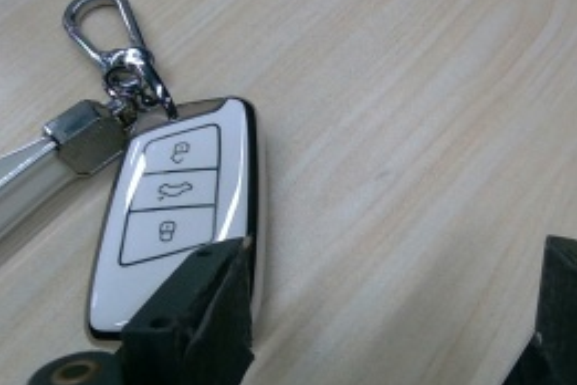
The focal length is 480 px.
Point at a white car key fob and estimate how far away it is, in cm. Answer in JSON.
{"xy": [175, 211], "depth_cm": 11.7}
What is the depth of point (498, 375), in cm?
12.0
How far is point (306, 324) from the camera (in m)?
0.123
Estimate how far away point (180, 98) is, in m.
0.147
